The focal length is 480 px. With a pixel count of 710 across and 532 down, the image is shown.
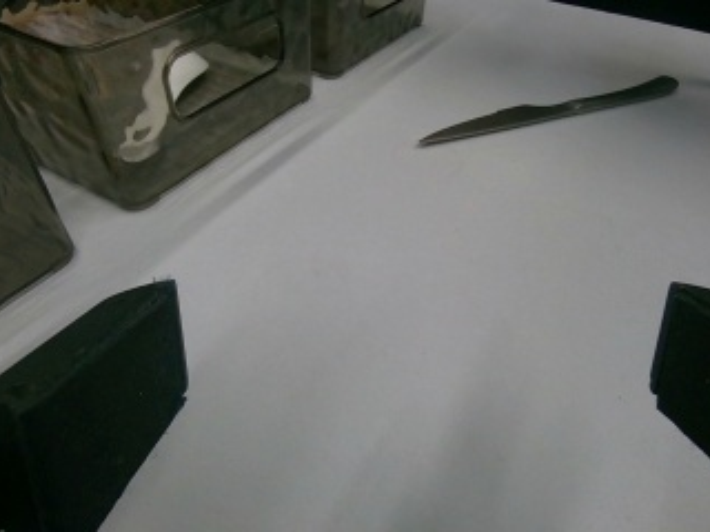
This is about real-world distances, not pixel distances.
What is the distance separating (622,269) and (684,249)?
0.134 feet

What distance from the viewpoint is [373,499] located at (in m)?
0.147

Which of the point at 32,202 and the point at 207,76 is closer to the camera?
the point at 32,202

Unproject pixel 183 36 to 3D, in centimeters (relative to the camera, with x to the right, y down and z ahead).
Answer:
(-7.4, -9.9, 21.1)

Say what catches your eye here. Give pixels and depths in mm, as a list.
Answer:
- knife [551,114]: 314 mm

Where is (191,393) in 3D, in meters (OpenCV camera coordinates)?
(-0.057, 0.045, 0.170)

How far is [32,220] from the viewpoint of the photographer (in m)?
0.189

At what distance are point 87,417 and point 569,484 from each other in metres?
0.144

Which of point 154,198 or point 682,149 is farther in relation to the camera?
point 682,149

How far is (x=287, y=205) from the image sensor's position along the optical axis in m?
0.244

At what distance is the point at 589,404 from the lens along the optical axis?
0.170 meters

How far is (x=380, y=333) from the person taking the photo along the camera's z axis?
0.190 meters

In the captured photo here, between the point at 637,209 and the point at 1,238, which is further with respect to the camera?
the point at 637,209

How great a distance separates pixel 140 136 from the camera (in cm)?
21.5

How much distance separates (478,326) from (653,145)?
20.2 cm

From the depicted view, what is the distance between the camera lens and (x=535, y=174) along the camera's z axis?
272 mm

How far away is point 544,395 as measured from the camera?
17.3 cm

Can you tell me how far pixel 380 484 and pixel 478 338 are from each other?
0.229ft
